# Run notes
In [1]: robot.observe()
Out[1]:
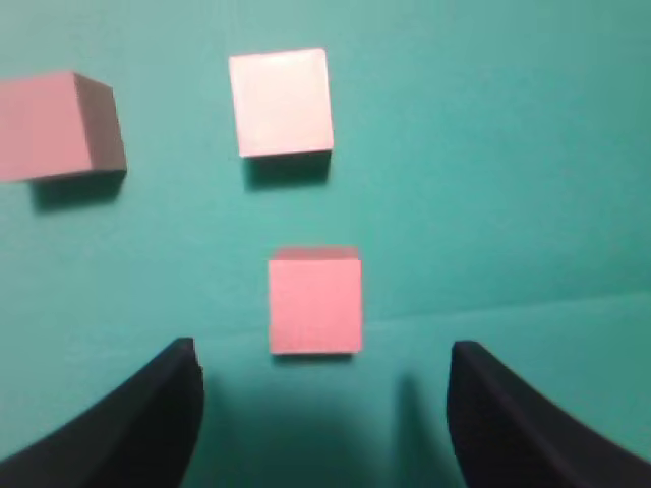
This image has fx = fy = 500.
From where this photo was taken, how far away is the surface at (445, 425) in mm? Roughly 198 mm
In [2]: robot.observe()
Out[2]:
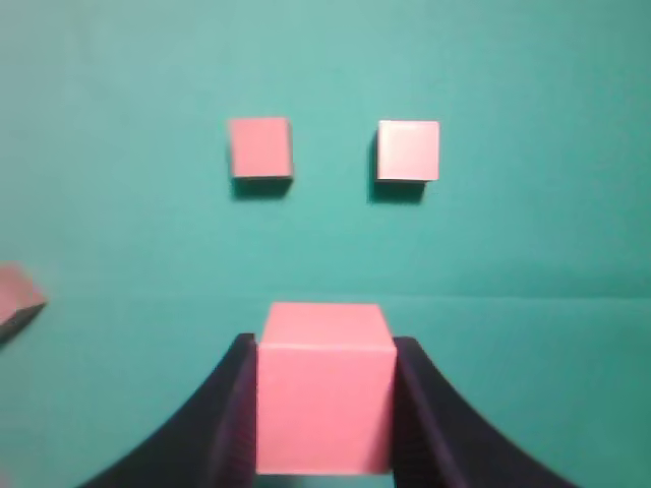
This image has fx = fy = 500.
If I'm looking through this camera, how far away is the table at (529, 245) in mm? Roughly 298 mm
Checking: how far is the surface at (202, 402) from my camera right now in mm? Roughly 86 mm
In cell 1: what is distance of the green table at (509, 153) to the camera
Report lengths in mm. Roughly 189 mm
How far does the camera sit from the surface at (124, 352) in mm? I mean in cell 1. Roughly 193 mm
